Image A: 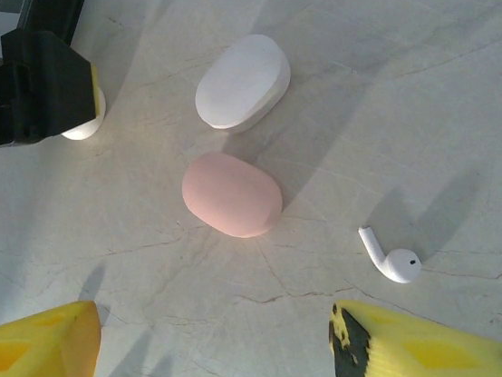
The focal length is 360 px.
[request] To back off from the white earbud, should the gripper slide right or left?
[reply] Left.
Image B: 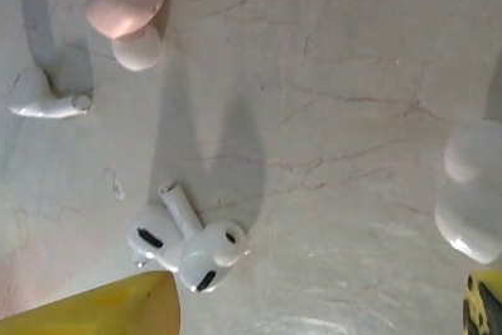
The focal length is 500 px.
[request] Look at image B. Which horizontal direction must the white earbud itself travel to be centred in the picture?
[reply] Right.
